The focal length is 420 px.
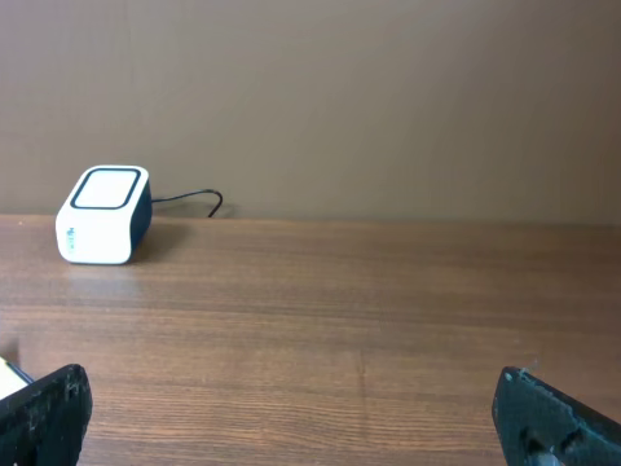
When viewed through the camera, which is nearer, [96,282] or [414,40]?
[96,282]

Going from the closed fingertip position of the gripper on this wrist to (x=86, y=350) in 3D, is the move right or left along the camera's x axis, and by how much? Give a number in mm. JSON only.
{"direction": "left", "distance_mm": 194}

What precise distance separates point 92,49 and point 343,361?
50.5 centimetres

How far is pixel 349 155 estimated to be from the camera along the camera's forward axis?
60.4 centimetres

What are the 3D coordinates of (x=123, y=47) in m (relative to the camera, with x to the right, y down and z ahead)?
(-0.246, -0.244, 0.538)

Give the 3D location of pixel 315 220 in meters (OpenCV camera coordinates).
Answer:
(0.006, -0.018, 0.623)

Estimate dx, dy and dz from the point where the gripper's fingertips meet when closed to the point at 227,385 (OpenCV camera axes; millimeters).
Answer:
(-63, 87, 238)

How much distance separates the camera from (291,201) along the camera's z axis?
2.072 ft

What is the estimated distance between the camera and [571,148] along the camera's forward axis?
60.4 cm

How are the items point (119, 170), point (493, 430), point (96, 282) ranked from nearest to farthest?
point (493, 430) → point (96, 282) → point (119, 170)

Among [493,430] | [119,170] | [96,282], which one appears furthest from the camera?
[119,170]

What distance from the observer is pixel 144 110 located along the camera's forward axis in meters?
0.57

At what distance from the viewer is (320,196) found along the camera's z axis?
24.74 inches

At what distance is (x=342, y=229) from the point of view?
0.60m

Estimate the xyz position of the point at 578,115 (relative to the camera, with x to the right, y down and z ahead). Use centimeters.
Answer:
(36.7, -16.0, 58.5)

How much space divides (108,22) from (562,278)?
64.1 centimetres

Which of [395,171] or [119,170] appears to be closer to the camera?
[119,170]

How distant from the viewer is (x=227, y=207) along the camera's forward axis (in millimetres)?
634

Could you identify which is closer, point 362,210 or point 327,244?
point 327,244

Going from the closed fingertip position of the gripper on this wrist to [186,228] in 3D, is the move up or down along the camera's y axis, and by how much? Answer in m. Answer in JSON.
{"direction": "up", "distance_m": 0.041}

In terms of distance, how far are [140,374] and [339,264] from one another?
0.844 ft

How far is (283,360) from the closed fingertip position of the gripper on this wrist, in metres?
0.28

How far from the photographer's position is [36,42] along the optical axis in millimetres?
532

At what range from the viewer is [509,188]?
628 mm

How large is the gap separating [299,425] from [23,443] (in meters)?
0.26

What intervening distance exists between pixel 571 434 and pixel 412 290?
0.40 meters

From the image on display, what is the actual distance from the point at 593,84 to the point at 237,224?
51.6 cm
